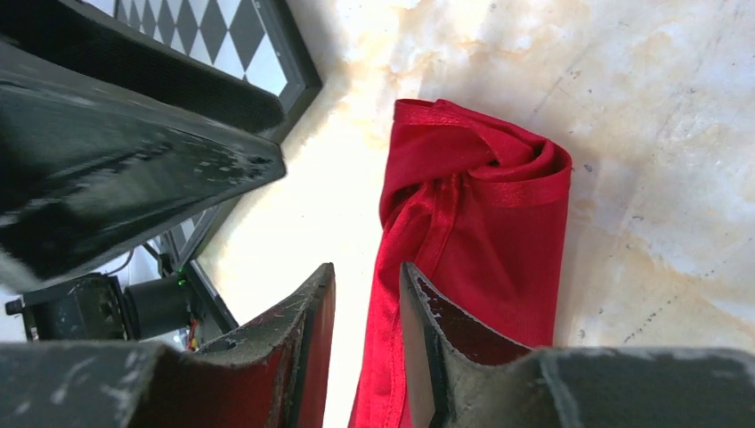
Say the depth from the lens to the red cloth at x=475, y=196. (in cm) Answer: 14.9 cm
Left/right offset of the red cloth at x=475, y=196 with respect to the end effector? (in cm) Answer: Right: 4.2 cm
